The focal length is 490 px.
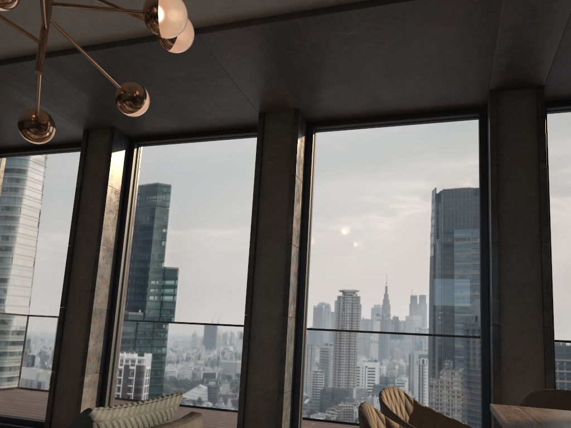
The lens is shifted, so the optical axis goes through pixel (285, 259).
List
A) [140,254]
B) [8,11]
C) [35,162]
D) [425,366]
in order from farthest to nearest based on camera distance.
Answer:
[35,162] → [140,254] → [425,366] → [8,11]

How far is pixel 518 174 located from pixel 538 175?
0.14 meters

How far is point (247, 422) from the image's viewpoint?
3970mm

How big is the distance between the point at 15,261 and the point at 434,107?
15.0 ft

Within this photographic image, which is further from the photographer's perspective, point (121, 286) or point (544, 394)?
point (121, 286)

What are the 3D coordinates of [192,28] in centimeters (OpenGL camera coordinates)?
(-46, 115, -245)

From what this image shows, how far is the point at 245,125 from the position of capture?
4.68m

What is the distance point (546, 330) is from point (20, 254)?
16.8 feet

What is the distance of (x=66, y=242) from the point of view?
17.0 ft

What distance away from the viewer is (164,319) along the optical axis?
4.67 meters

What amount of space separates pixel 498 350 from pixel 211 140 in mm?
3198

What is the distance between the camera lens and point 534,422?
5.73 feet

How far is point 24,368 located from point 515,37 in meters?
5.24

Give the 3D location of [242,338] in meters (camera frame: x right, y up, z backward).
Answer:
(-0.39, -0.71, -4.40)

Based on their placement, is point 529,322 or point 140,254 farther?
point 140,254

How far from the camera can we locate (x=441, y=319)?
3.91 metres

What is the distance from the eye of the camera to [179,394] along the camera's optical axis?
1914mm

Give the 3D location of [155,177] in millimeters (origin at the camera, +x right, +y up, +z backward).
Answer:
(-1313, 827, -4987)

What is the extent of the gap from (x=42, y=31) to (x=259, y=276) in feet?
8.16

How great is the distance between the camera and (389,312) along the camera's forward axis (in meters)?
4.04

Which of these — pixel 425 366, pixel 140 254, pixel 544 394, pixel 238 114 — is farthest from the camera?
pixel 140 254

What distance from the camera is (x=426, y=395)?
12.6 ft
